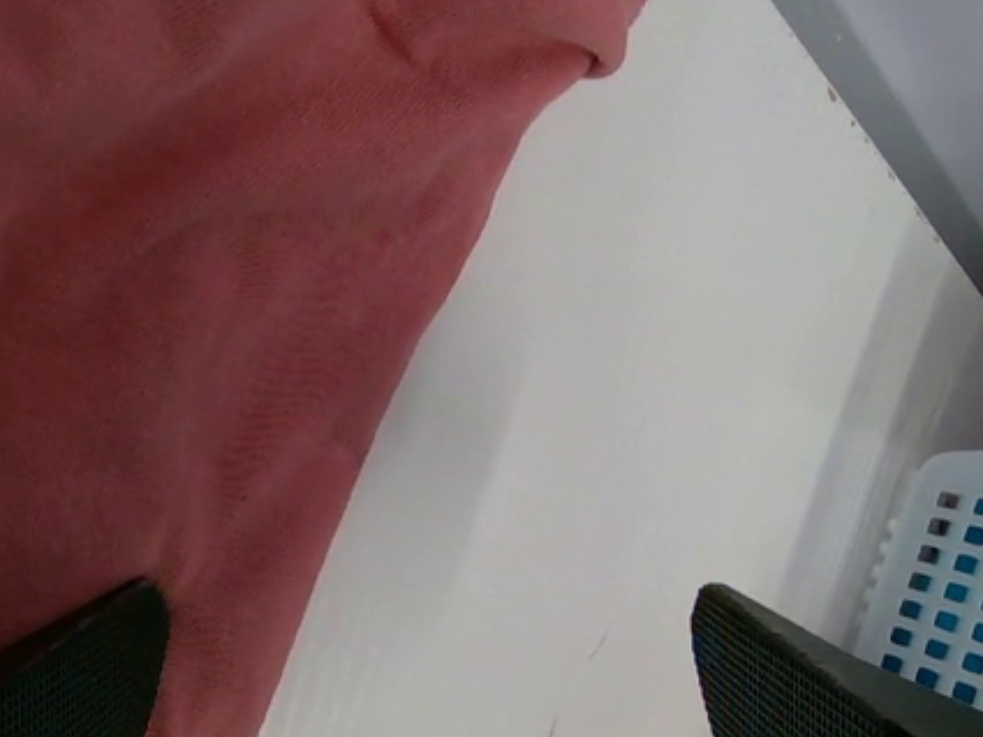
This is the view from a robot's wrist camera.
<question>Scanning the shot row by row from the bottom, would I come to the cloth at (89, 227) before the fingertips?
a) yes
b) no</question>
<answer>b) no</answer>
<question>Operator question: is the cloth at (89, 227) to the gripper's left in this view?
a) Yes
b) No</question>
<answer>a) Yes</answer>
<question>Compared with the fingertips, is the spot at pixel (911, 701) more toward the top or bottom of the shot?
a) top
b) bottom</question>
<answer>b) bottom</answer>
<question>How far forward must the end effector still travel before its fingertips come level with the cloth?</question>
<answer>2.3 centimetres</answer>
